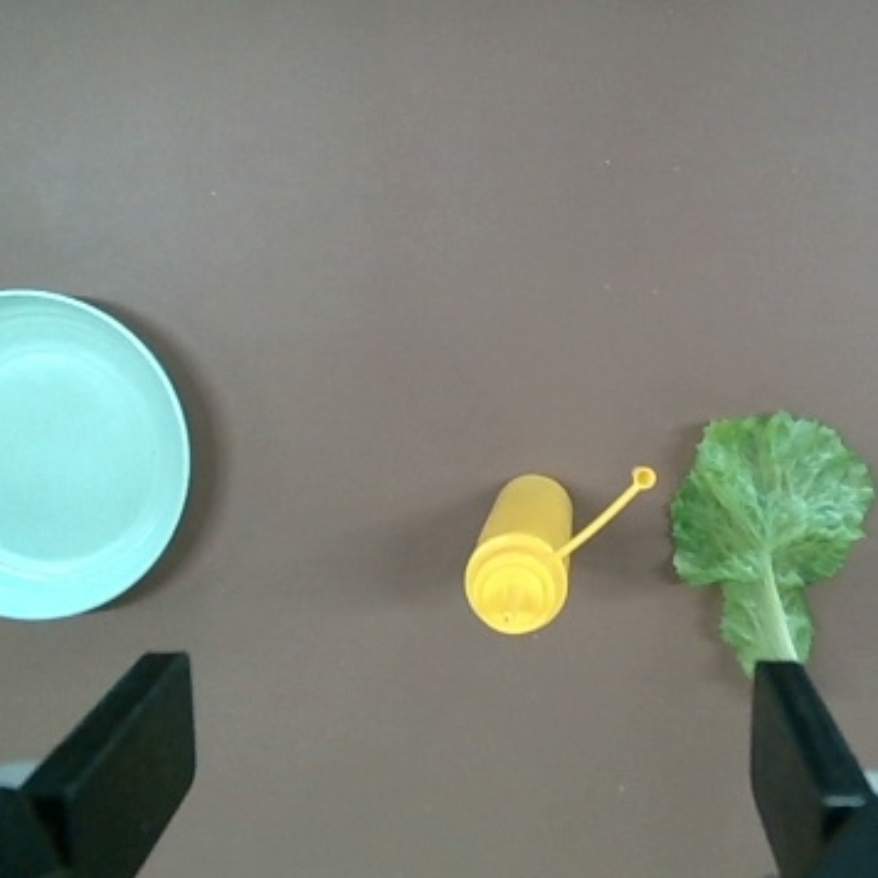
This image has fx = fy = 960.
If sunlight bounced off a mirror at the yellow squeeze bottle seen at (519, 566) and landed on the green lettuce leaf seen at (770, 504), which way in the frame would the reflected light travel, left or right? right
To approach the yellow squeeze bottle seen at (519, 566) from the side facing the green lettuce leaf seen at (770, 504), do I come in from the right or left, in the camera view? right
